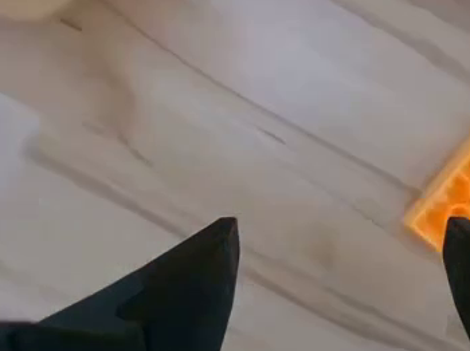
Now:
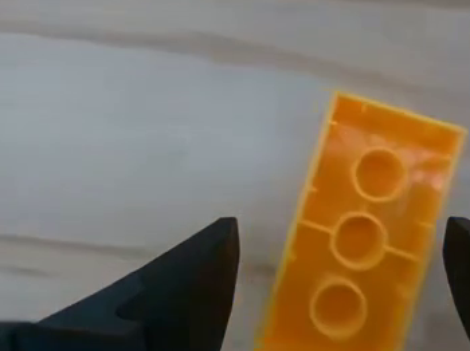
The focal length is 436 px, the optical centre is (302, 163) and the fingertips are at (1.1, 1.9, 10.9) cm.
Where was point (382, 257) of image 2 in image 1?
out of view
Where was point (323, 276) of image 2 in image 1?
[459, 201]
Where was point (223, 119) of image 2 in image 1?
[419, 97]
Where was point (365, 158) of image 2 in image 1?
out of view
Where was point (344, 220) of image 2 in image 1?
out of view
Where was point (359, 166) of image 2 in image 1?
out of view
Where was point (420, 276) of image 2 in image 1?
out of view
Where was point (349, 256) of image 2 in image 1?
out of view
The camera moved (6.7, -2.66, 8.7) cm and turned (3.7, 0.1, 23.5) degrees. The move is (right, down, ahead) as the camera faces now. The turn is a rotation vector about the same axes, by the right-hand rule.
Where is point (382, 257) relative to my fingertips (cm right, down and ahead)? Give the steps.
In image 1: out of view, so can't triangulate
Estimated depth ~ 10.1 cm
Right of the camera = (x - centre x) * depth / focal length = (382 - 302) * 10.1 / 436 = 1.9 cm
Down from the camera = (y - centre y) * depth / focal length = (257 - 163) * 10.1 / 436 = 2.2 cm
From the fingertips = (right, down, depth) - fingertips = (1.9, 2.2, 10.1) - (1.1, 1.9, 10.9) = (0.8, 0.3, -0.8) cm
Between the fingers? yes
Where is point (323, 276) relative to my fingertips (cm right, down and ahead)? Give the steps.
In image 1: (459, 201)
Lens distortion: small
Corrected for the turn = (459, 201) rotated by (-3.7, -0.1, -23.5) degrees = (466, 163)
Parallax in x = 466 - 323 = 143 px
Pixels from centre = 466 - 302 = 164 px
Depth = (focal length * move right - pixels from centre * move ahead) / parallax = (436 * 6.7 - 164 * 8.7) / 143 = (2921.2 - 1426.8) / 143 = 1494.4 / 143 = 10.5 cm
Right of the camera = (x - centre x) * depth / focal length = (323 - 302) * 10.5 / 436 = 0.5 cm
Down from the camera = (y - centre y) * depth / focal length = (276 - 163) * 10.5 / 436 = 2.7 cm
From the fingertips = (right, down, depth) - fingertips = (0.5, 2.7, 10.5) - (1.1, 1.9, 10.9) = (-0.6, 0.8, -0.4) cm
Between the fingers? yes
